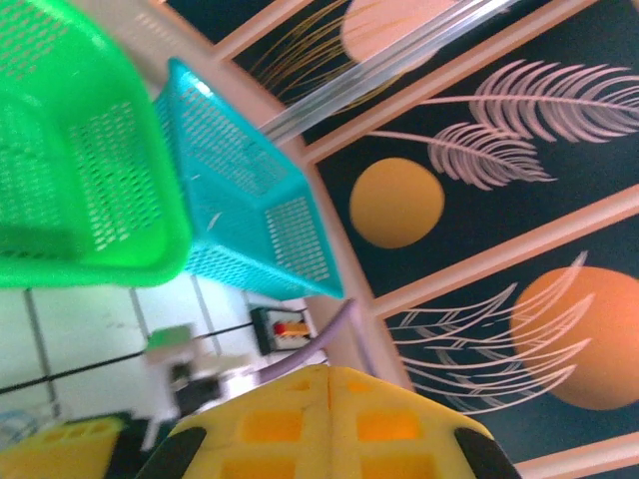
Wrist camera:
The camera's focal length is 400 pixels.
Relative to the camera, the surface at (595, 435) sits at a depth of 0.630 m.
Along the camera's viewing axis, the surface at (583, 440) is 0.636 m out.
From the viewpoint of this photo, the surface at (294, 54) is 0.674 m away.
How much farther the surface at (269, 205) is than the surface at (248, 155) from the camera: 0.103 m.
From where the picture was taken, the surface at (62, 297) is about 0.323 m away.
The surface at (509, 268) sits 0.693 m from the camera.
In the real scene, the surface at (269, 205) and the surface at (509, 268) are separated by 0.446 m, point to point.
